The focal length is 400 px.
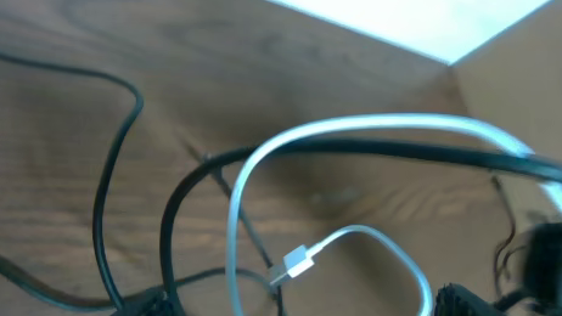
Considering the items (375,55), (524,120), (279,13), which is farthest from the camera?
(524,120)

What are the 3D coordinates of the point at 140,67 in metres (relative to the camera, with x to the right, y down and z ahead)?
(-0.142, -0.092, 0.412)

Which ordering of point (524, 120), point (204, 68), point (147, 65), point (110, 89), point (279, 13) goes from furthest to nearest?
point (524, 120) > point (279, 13) > point (204, 68) > point (147, 65) > point (110, 89)

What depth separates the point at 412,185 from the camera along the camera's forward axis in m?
0.62

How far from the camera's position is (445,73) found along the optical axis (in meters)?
0.88

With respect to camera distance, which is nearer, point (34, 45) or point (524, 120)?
point (34, 45)

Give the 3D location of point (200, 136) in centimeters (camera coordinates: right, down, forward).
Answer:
(-8.4, -2.2, 42.2)

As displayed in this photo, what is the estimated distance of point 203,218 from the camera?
38.6cm

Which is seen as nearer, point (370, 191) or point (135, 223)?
point (135, 223)

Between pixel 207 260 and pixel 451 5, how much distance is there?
0.63m

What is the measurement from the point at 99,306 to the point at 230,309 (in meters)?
0.11

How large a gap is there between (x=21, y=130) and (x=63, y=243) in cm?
9.7

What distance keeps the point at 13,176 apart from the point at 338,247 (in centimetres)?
33.2

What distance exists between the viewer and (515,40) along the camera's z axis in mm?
802

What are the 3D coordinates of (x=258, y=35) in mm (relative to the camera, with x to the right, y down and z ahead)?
(-30, -165, 541)

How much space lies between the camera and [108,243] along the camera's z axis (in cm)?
32.7

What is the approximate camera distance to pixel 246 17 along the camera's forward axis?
54.3 cm

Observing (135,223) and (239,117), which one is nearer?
(135,223)

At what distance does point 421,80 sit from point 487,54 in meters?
0.20

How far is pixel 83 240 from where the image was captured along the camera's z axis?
1.041 ft

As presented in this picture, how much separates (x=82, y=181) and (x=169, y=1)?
0.807 feet

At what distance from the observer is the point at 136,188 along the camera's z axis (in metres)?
0.36

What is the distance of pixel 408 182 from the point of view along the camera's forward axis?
61.7 centimetres
